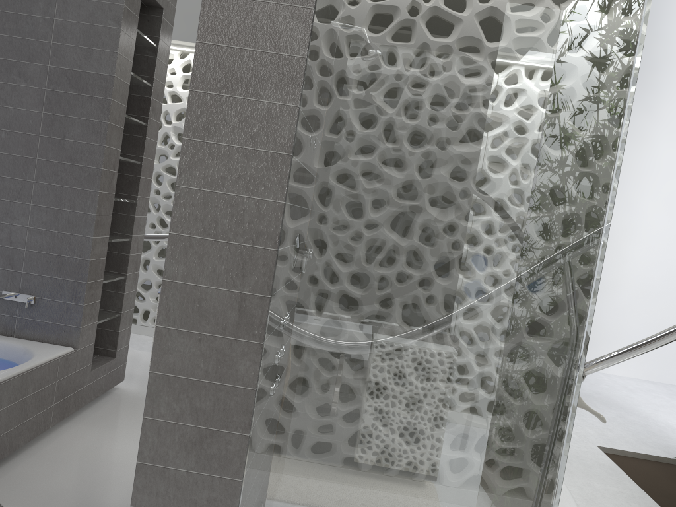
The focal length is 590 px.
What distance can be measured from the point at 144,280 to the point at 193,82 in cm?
519

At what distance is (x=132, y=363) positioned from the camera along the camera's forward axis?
15.9 feet

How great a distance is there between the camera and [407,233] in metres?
1.61

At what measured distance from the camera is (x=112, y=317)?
3870 mm

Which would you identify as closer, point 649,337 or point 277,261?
point 277,261

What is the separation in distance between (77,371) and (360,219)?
257cm

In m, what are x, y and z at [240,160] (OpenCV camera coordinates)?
(-0.27, -0.26, 1.62)

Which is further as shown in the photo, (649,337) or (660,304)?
(660,304)

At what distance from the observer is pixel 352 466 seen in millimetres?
1654

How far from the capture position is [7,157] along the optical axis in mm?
3388

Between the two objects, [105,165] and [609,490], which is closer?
[105,165]

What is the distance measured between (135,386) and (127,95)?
2085 mm

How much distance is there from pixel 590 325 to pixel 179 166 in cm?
122

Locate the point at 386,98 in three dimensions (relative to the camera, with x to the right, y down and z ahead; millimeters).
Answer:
(132, -423, 1598)

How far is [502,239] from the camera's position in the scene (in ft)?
5.26

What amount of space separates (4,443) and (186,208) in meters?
1.96

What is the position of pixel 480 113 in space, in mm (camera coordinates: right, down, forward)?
(386, -379, 1589)

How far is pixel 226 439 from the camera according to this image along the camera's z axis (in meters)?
1.66

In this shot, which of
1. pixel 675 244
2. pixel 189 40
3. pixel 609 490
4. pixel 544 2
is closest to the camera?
pixel 544 2

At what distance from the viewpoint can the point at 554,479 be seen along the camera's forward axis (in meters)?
1.63

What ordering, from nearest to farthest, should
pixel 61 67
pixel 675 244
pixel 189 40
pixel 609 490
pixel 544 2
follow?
pixel 544 2, pixel 61 67, pixel 609 490, pixel 189 40, pixel 675 244

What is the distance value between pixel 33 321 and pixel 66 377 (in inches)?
15.7

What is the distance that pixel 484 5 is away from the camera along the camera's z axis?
1.57 m
